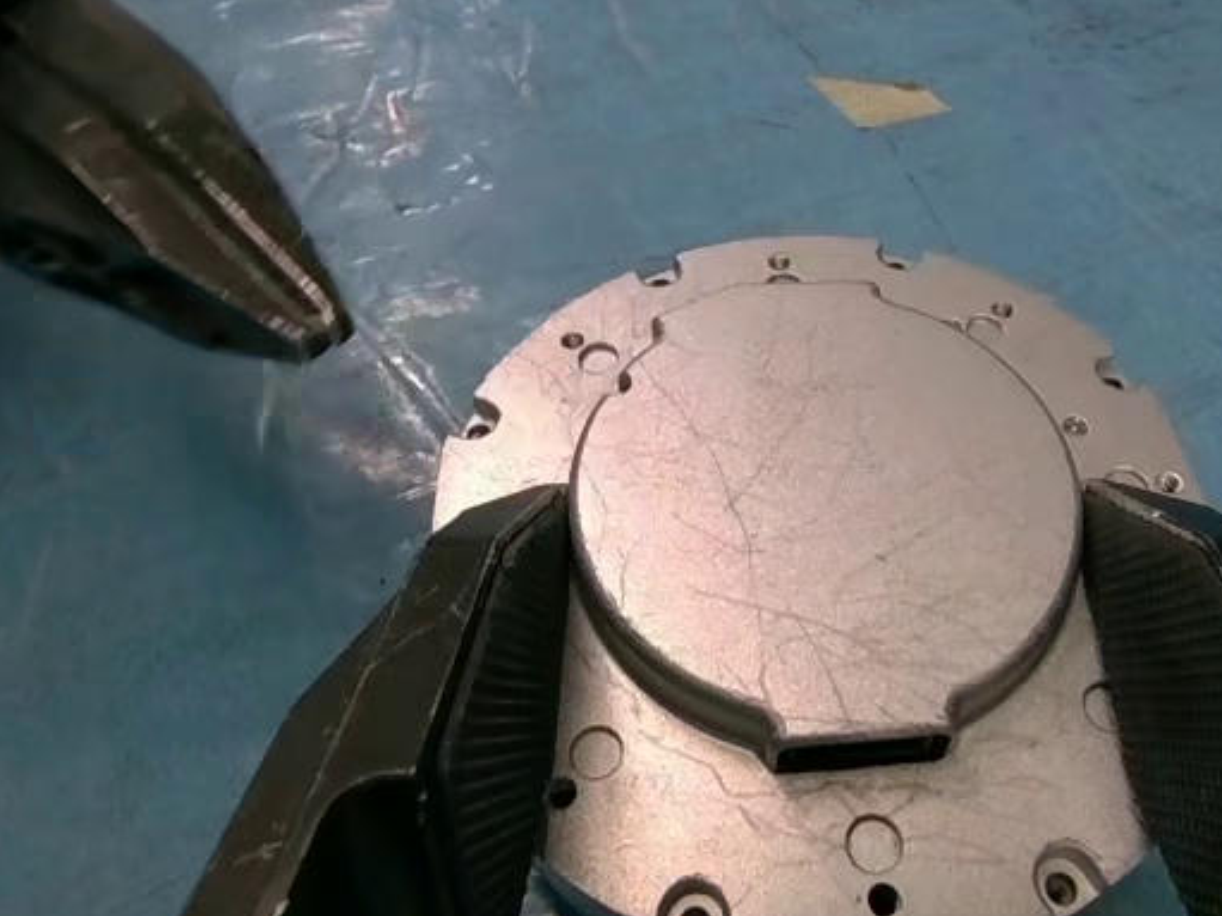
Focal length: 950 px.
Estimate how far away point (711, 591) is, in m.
0.089
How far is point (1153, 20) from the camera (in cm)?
22.4
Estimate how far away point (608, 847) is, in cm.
8.0
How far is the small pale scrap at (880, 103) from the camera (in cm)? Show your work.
Actual size ≈ 2.5 cm
Endpoints: (832, 101), (948, 108)
Size in the image = √((948 − 832)² + (108 − 101)²) = 116 px
Distance = focal length × actual size / size in the image = 950 × 2.5 / 116 = 20.5 cm
